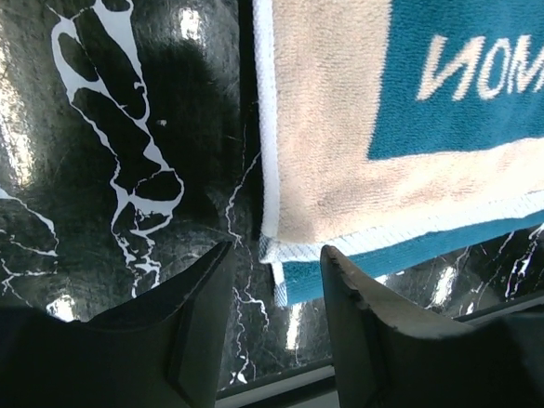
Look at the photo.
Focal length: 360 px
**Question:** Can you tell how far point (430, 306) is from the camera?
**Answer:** 26 centimetres

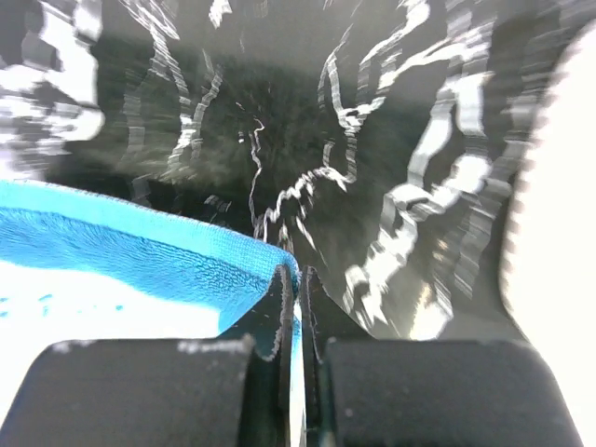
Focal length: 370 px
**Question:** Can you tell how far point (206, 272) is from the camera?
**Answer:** 17 centimetres

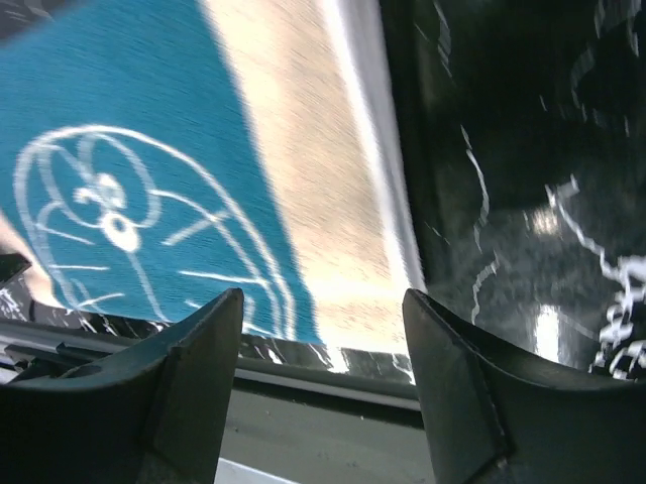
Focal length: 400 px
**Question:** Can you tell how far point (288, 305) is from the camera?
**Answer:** 20 centimetres

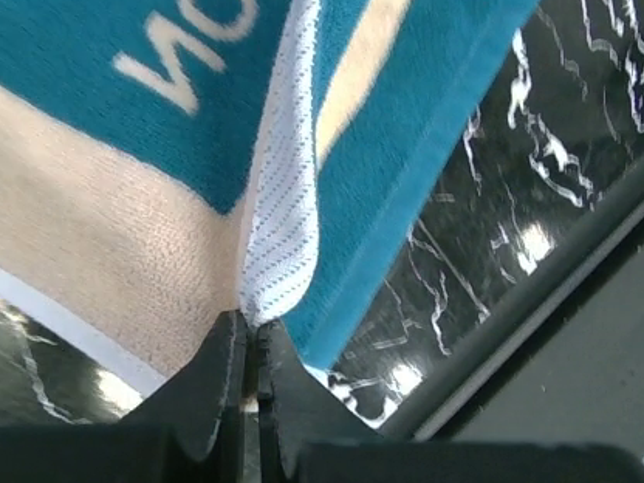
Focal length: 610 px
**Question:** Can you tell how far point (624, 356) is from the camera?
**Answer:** 36 centimetres

